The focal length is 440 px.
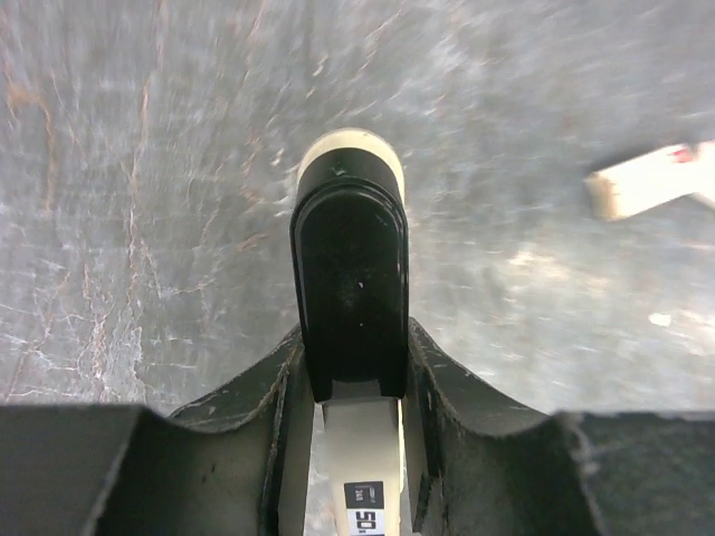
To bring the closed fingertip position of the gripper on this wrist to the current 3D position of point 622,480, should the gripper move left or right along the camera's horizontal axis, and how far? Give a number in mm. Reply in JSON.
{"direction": "right", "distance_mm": 20}

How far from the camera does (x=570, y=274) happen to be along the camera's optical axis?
27.6cm

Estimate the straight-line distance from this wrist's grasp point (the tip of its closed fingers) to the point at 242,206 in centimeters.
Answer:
14.3

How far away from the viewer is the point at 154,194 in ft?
0.839

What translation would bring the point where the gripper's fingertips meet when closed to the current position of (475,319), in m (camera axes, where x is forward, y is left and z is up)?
(0.122, -0.071, -0.012)

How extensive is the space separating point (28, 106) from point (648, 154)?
36.9 centimetres

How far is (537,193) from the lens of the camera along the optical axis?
0.900ft

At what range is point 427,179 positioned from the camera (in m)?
0.269

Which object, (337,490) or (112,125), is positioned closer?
(337,490)

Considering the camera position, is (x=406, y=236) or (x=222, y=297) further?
(x=222, y=297)

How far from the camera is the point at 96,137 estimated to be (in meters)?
0.253

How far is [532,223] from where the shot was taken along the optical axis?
274mm

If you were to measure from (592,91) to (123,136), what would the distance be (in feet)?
0.952

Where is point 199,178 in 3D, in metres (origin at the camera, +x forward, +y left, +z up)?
(0.258, 0.097, 0.054)

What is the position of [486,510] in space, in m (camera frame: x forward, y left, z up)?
(0.054, -0.015, -0.030)

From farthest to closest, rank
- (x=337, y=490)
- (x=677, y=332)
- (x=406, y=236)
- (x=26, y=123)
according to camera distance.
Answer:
(x=677, y=332) → (x=26, y=123) → (x=337, y=490) → (x=406, y=236)

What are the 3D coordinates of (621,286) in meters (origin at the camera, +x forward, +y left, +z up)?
(0.279, -0.165, -0.011)

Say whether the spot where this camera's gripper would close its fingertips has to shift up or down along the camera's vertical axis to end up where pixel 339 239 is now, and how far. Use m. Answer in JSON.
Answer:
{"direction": "up", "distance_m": 0.026}

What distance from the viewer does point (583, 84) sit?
276 mm

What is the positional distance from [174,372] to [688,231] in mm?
335

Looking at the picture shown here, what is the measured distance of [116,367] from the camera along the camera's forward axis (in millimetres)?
254

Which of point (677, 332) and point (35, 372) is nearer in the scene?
point (35, 372)

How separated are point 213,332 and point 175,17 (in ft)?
0.616

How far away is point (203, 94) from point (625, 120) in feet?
0.865

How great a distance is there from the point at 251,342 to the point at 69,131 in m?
0.162

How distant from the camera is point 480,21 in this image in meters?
0.271

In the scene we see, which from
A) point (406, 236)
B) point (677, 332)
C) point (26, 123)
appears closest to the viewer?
point (406, 236)
